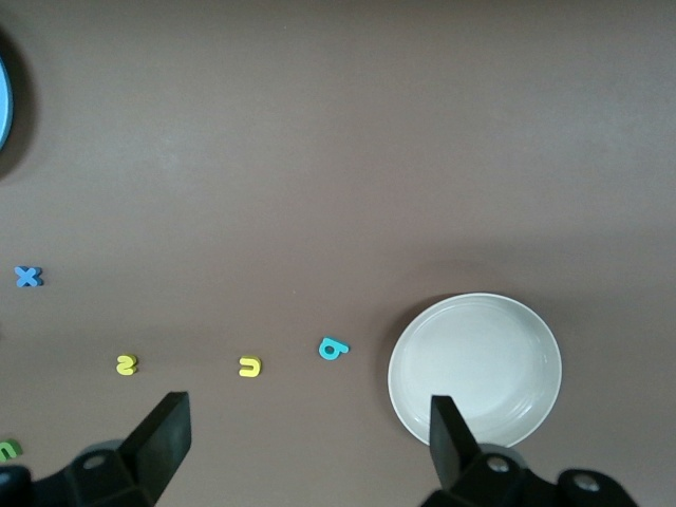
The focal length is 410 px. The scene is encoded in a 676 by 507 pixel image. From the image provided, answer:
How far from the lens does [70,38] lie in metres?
0.432

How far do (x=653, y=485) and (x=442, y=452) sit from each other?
0.568 metres

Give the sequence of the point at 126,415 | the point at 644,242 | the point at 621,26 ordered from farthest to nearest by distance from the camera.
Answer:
the point at 126,415 → the point at 644,242 → the point at 621,26

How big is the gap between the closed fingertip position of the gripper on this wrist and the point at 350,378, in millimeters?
340

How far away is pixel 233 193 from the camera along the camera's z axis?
45.6cm

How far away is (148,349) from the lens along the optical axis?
489 mm

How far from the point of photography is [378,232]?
0.462 meters

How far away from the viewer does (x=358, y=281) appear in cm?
47.1

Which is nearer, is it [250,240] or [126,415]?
[250,240]

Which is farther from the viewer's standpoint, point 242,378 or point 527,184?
point 242,378

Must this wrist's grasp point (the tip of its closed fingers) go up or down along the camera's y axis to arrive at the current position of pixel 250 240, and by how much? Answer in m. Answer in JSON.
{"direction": "up", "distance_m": 0.077}

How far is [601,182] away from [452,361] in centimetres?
26.2

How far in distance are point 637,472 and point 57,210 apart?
76.6 cm

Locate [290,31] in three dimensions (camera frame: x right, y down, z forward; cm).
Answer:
(-5.2, -23.6, 42.8)

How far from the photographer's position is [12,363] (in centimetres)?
49.4

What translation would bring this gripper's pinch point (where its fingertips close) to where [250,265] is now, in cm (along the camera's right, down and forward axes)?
(-9.2, -4.8, 30.6)

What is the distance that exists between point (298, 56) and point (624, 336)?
0.491m

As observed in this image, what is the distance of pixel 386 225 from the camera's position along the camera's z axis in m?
0.460

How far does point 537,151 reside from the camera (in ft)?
1.459

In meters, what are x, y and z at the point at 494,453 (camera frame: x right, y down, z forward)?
(0.045, 0.058, 0.118)

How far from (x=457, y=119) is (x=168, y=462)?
41.8 cm

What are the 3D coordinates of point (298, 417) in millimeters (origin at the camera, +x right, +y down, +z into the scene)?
(-52, 200, 500)

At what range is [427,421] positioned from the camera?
0.488m

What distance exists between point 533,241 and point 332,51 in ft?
1.001

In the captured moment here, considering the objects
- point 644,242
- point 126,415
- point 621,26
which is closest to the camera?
point 621,26

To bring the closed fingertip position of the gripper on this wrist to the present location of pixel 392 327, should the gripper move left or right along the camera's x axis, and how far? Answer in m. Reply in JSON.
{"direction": "right", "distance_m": 0.072}
